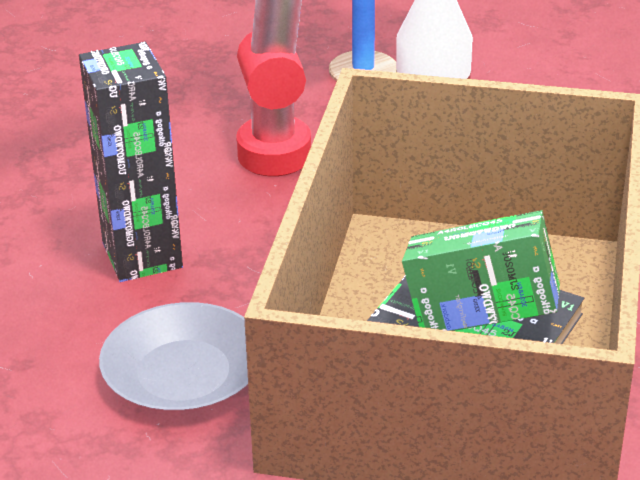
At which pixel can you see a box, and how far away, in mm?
[132, 159], 1395 mm

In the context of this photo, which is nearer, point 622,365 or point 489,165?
point 622,365

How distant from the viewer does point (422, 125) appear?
147.4 cm

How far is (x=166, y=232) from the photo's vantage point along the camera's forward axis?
1456 mm

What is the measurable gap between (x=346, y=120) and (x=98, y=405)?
0.37 m

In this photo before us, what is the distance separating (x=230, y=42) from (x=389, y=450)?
805 millimetres

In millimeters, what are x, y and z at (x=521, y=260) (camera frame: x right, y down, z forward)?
(176, 18, 1290)

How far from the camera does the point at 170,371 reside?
4.445 feet

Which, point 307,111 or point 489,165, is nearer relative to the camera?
point 489,165

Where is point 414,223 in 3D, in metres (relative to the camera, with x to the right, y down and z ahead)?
(0.099, -0.017, 1.539)

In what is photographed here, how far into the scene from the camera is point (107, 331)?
4.623 ft

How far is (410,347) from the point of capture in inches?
44.76

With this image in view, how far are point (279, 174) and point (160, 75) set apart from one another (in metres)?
0.29

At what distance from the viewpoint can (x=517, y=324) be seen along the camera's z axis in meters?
1.37

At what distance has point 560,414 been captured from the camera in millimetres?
1145

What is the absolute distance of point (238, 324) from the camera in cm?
138.3

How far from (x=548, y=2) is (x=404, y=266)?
0.75 m

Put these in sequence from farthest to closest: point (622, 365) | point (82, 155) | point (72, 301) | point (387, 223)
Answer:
1. point (82, 155)
2. point (387, 223)
3. point (72, 301)
4. point (622, 365)
